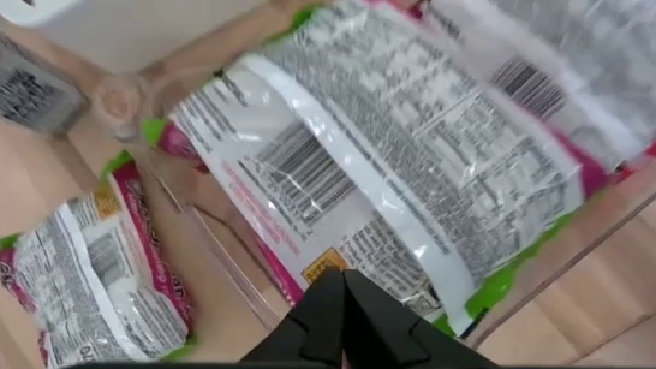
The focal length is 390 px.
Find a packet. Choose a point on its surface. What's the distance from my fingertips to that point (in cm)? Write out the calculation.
Where the fingertips would meet: pixel (345, 285), depth ≈ 10.9 cm
Packet: pixel (88, 278), depth ≈ 22.9 cm
Ahead = object depth − fingertip depth = 22.9 − 10.9 = 12.0 cm
Right of the fingertips ≈ -14.0 cm
Down from the fingertips ≈ 1.7 cm
Total distance = √(ahead² + right² + down²) = √(12.0² + (-14.0)² + 1.7²) = 18.5 cm
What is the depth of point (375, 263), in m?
0.12
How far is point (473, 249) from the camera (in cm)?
11.8
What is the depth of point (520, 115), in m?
0.13
